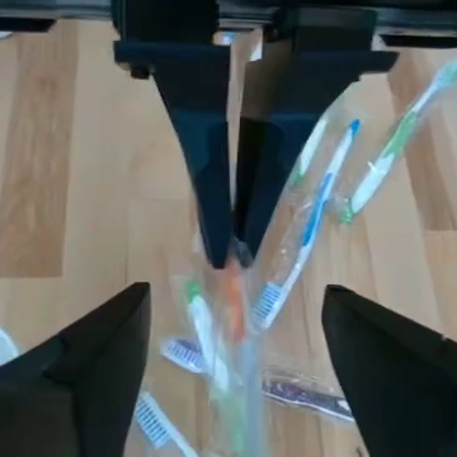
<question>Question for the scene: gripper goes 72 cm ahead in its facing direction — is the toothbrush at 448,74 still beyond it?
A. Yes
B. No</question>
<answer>B. No</answer>
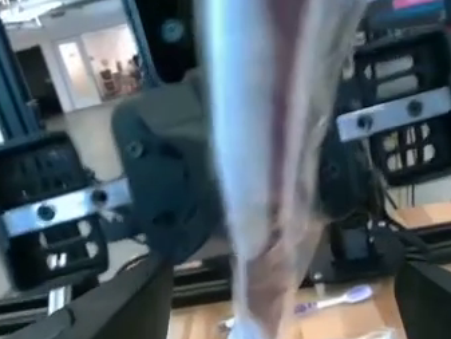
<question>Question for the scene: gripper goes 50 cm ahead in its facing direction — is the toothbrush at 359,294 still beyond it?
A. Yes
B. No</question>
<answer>B. No</answer>
